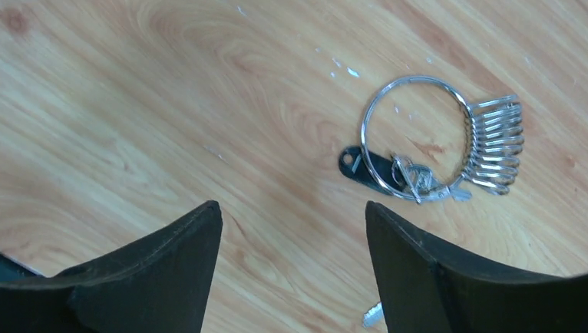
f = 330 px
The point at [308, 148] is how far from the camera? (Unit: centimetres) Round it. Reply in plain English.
In camera coordinates, the point at [308, 148] has a depth of 21 cm.
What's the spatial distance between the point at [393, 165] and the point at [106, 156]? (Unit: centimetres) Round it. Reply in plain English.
Taking depth into account, the point at [393, 165] and the point at [106, 156] are 18 cm apart.
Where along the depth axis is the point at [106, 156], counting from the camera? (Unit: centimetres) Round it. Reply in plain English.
Relative to the camera, the point at [106, 156] sits at a depth of 20 cm.
